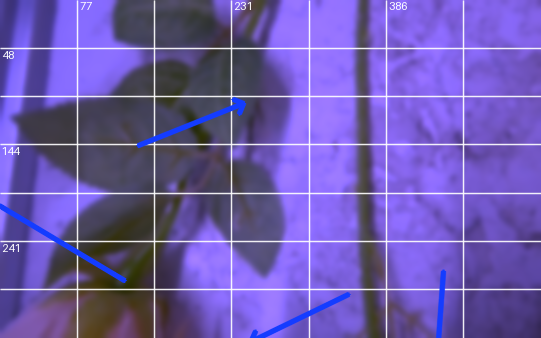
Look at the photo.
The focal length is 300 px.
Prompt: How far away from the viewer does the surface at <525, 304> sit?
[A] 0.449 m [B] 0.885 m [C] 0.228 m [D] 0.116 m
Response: D

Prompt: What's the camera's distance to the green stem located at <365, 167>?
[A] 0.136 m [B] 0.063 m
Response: A

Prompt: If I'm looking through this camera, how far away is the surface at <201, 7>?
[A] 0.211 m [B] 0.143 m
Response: B

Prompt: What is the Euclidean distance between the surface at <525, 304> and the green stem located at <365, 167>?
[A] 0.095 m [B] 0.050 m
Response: A

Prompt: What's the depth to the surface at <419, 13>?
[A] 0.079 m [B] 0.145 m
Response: B

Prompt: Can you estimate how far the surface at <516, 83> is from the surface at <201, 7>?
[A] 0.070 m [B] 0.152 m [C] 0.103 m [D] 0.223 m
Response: B

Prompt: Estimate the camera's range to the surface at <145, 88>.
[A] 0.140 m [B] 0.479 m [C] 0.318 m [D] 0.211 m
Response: A

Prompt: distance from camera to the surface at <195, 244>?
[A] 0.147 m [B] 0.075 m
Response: A

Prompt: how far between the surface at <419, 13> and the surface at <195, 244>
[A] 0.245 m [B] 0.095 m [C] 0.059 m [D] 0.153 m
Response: D

